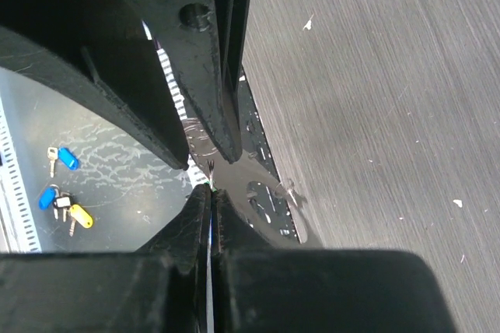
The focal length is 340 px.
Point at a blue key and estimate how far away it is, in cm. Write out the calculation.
Location: (68, 158)
Edges: (58, 149), (77, 168)
Apparent size = sqrt((77 - 58)**2 + (168 - 149)**2) = 27 px
Real size ~ 4.8 cm
Distance = focal length * real size / apparent size = 340 * 4.8 / 27 = 60.4 cm
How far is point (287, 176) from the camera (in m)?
0.455
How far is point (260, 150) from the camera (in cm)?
46.7
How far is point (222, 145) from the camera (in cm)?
14.0
